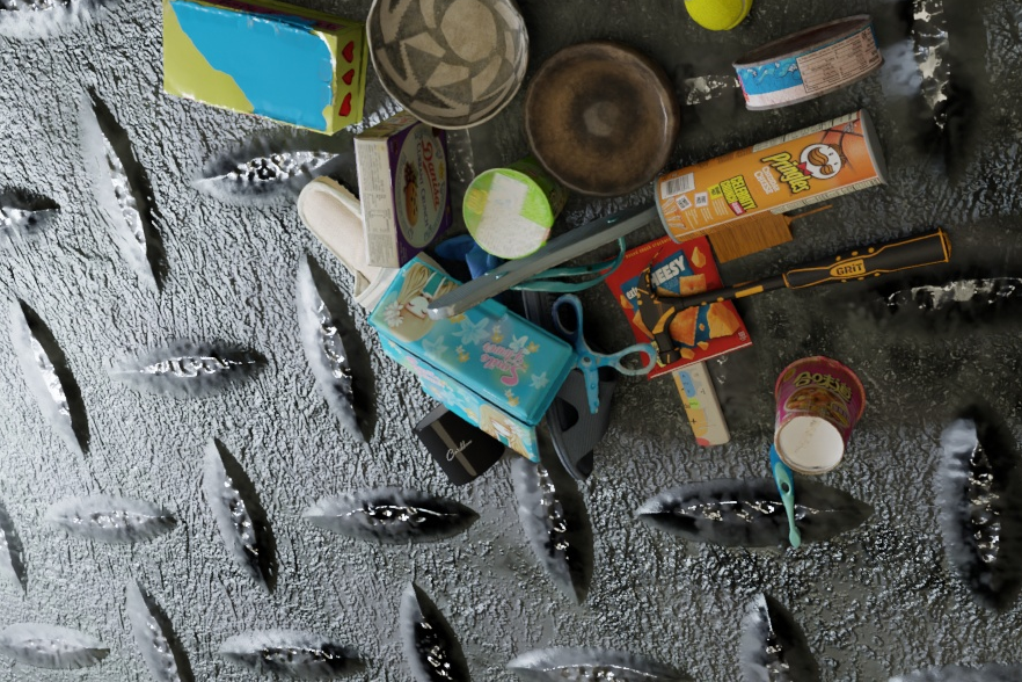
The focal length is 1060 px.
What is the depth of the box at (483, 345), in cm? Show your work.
Edges: (380, 298), (551, 403)
Real size across the line of sight ≈ 21.9 cm
Apparent size = √((551 - 380)² + (403 - 298)²) = 201 px
Depth = focal length · real size / apparent size = 1060 · 21.9 / 201 = 115.5 cm
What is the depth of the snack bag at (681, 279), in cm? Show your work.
Edges: (649, 241), (701, 362)
Real size across the line of sight ≈ 14.4 cm
Apparent size = √((701 - 649)² + (362 - 241)²) = 132 px
Depth = focal length · real size / apparent size = 1060 · 14.4 / 132 = 115.6 cm
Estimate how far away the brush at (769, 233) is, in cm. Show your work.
Edges: (712, 247), (831, 207)
Real size across the line of sight ≈ 13.0 cm
Apparent size = √((831 - 712)² + (247 - 207)²) = 126 px
Depth = focal length · real size / apparent size = 1060 · 13.0 / 126 = 109.4 cm
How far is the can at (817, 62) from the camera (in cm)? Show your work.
Edges: (739, 86), (876, 40)
Real size across the line of sight ≈ 13.3 cm
Apparent size = √((876 - 739)² + (86 - 40)²) = 145 px
Depth = focal length · real size / apparent size = 1060 · 13.3 / 145 = 97.2 cm
